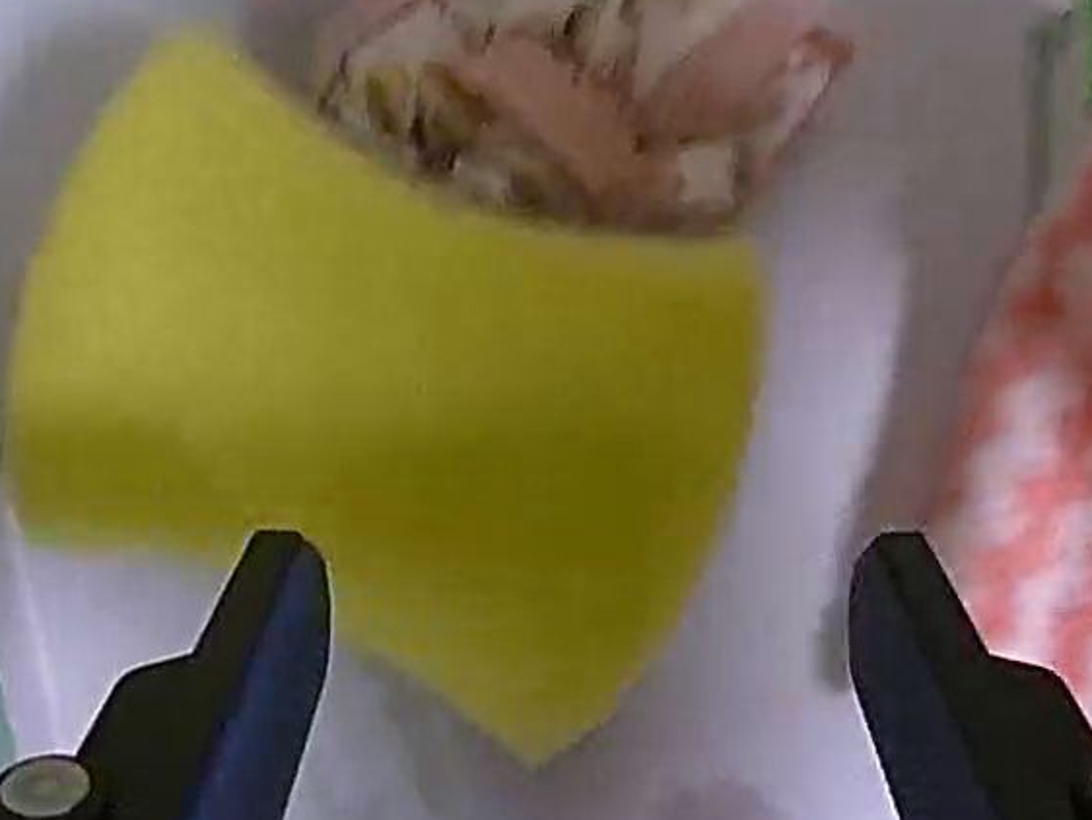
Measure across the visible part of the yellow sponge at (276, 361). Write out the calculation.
Physical size ≈ 9.9 cm
Endpoints: (33, 266), (714, 532)
Size in the image = sqrt((714 - 33)^2 + (532 - 266)^2) = 731 px
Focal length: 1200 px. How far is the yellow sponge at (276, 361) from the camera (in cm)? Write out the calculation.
Distance from the camera = focal length * physical size / size in the image = 1200 * 9.9 / 731 = 16.3 cm
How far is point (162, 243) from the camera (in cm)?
15.1
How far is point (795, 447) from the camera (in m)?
0.20
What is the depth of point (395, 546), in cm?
15.1
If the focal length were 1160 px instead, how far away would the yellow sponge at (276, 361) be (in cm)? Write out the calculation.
Distance from the camera = focal length * physical size / size in the image = 1160 * 9.9 / 731 = 15.7 cm
